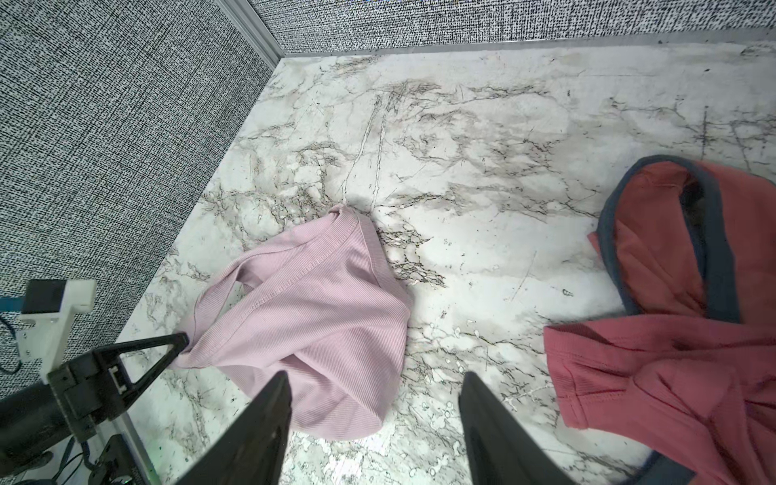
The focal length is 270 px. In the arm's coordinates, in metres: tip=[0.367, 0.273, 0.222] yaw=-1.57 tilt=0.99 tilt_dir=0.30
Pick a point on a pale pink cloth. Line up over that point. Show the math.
Pale pink cloth: pixel (319, 319)
Where the gripper would land: (462, 379)
Error right in the picture: about -0.134 m
Error up in the picture: about 0.056 m
Picture right, in the arm's axes = (cos(yaw), sin(yaw)) = (cos(-1.57), sin(-1.57)) = (0.001, -1.000)
Picture up, in the arm's axes = (-sin(yaw), cos(yaw)) = (1.000, 0.001)
Move = error right * picture right + error up * picture up = -0.134 * (0.001, -1.000) + 0.056 * (1.000, 0.001) = (0.056, 0.134) m
New position = tip + move = (0.367, 0.273) + (0.056, 0.134) = (0.423, 0.407) m
Distance to move = sqrt(0.056^2 + 0.134^2) = 0.145 m
Already lined up (within 0.02 m)? 0.145 >= 0.02, so no
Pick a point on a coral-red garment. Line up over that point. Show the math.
Coral-red garment: pixel (669, 381)
Where the gripper would land: (462, 379)
Error right in the picture: about 0.133 m
Error up in the picture: about -0.001 m
Picture right, in the arm's axes = (cos(yaw), sin(yaw)) = (cos(-1.57), sin(-1.57)) = (0.001, -1.000)
Picture up, in the arm's axes = (-sin(yaw), cos(yaw)) = (1.000, 0.001)
Move = error right * picture right + error up * picture up = 0.133 * (0.001, -1.000) + (-0.001) * (1.000, 0.001) = (-0.001, -0.133) m
New position = tip + move = (0.367, 0.273) + (-0.001, -0.133) = (0.366, 0.140) m
Distance to move = sqrt((-0.001)^2 + (-0.133)^2) = 0.133 m
Already lined up (within 0.02 m)? 0.133 >= 0.02, so no
